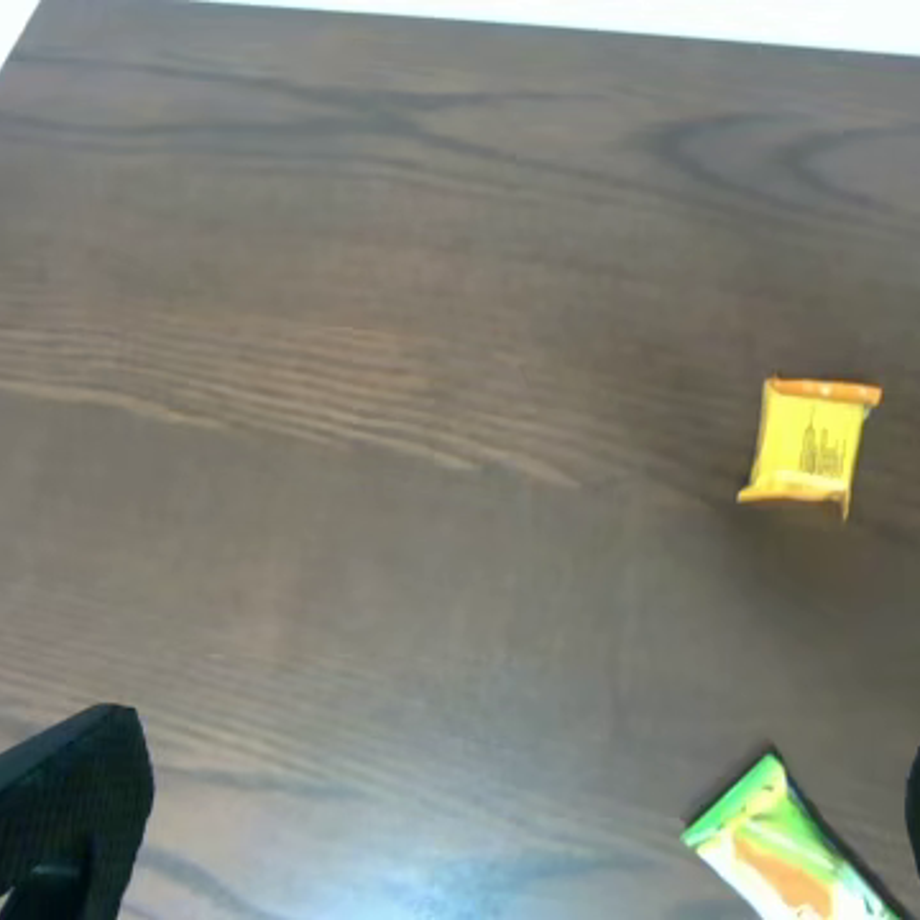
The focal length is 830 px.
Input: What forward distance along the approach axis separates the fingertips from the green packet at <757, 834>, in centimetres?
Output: approximately 19.3 cm
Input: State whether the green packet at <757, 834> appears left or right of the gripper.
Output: right
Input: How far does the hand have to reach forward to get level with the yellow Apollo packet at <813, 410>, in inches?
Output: approximately 13.5 in
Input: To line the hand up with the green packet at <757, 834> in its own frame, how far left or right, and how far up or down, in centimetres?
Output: 10.8 cm to the right, 24.7 cm down
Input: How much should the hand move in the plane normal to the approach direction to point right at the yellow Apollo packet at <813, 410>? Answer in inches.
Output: 6.2 in to the right, 3.9 in down
